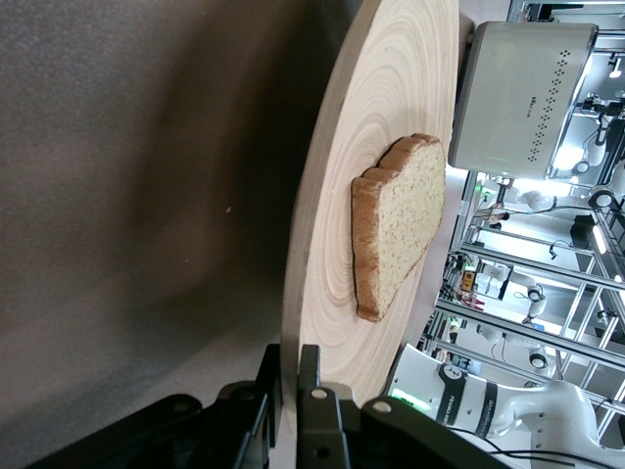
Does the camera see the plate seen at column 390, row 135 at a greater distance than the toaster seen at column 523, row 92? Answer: no
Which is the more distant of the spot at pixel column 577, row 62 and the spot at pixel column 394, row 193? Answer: the spot at pixel column 577, row 62
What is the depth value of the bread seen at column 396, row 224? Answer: 27.0 cm
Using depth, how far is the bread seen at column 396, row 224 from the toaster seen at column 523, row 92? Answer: 48.6 cm
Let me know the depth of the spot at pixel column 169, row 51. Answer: 12.4 cm
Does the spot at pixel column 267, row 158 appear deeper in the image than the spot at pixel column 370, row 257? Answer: no
